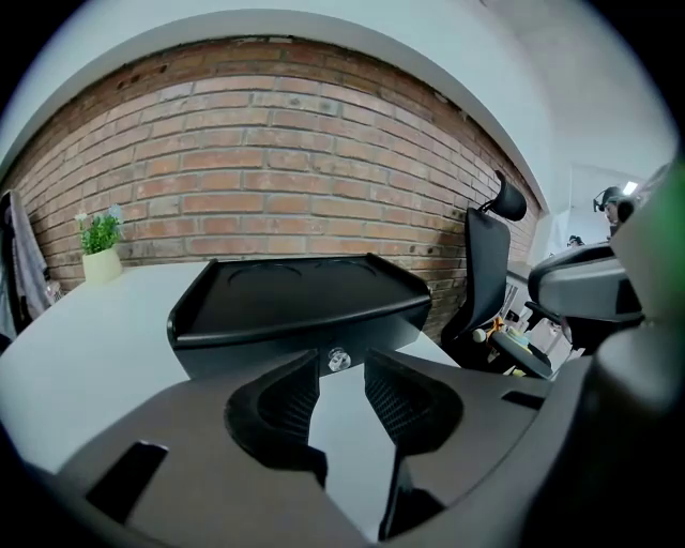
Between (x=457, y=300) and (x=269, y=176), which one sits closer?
(x=269, y=176)

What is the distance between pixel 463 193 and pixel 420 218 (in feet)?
1.047

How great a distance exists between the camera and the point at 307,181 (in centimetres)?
41.7

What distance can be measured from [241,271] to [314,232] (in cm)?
31.9

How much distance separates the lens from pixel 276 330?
10.7cm

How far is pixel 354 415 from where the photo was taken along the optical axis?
0.109 meters

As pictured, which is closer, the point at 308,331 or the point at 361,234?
the point at 308,331

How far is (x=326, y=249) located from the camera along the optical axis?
1.685 feet

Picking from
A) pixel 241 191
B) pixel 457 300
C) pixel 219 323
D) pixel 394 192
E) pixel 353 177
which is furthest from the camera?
pixel 457 300

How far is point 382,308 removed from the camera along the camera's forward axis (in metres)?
0.148

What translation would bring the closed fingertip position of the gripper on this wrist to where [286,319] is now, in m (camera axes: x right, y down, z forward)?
(-0.051, -0.015, 0.009)

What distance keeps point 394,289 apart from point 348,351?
0.295ft

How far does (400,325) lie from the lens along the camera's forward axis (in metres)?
0.163

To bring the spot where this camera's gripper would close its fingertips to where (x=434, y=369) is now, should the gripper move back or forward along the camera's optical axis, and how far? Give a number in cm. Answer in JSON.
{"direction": "back", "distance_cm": 5.4}

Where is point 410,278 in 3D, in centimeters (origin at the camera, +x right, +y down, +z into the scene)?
(8.9, 1.1, 19.8)

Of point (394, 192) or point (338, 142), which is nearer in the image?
point (338, 142)

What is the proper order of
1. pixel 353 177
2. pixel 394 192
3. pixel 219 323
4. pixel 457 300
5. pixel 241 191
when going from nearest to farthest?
1. pixel 219 323
2. pixel 241 191
3. pixel 353 177
4. pixel 394 192
5. pixel 457 300

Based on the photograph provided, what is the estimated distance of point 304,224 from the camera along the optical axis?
1.510 feet

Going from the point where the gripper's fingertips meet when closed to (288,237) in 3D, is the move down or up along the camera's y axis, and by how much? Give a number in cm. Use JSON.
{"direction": "up", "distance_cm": 15.3}

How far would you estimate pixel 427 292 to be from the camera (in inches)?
6.86

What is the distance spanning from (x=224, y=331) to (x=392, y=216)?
57.1 cm

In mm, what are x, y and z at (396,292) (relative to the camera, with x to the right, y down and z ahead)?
(64, 26, 179)

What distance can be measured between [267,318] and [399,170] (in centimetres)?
59.2

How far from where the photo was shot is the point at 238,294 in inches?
5.50

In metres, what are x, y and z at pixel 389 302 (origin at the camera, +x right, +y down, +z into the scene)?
(0.048, 0.032, 0.157)

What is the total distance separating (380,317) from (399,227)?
50.6cm

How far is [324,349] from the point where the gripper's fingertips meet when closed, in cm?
3.3
